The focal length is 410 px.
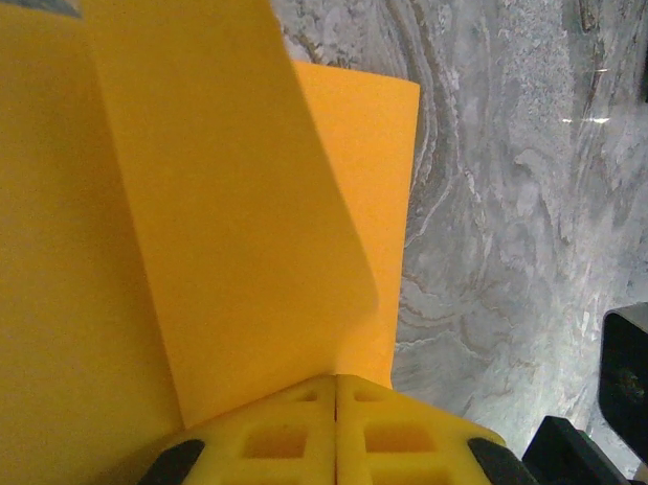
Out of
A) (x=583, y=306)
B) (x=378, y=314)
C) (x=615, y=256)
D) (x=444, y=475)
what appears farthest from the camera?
(x=615, y=256)

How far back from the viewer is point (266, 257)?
7.1 centimetres

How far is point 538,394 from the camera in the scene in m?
0.27

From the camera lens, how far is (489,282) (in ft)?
0.52

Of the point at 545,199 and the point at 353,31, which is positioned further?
the point at 545,199

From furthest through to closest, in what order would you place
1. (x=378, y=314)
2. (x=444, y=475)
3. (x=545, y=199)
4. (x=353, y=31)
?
(x=545, y=199)
(x=378, y=314)
(x=353, y=31)
(x=444, y=475)

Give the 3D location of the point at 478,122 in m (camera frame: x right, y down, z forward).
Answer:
(0.046, -0.036, 0.121)

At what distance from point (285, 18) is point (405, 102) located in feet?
0.12

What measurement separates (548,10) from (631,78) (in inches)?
6.82

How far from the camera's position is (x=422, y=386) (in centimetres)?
13.4

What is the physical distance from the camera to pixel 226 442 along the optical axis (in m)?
0.06

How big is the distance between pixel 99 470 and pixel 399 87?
8.8cm

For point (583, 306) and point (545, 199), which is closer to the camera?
point (545, 199)

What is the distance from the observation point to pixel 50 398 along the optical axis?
5.2 centimetres

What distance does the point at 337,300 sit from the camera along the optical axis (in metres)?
0.09

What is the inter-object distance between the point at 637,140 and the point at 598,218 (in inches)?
4.05

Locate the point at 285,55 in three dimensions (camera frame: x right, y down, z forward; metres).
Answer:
(-0.006, -0.030, 0.065)

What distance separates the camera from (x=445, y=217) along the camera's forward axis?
119 millimetres

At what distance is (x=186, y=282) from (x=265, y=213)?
17 millimetres

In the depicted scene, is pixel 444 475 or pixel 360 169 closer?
pixel 444 475

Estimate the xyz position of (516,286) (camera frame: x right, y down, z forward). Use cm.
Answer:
(8.6, 2.0, 18.3)

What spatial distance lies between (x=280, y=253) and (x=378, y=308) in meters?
0.04

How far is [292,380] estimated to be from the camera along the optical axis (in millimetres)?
83
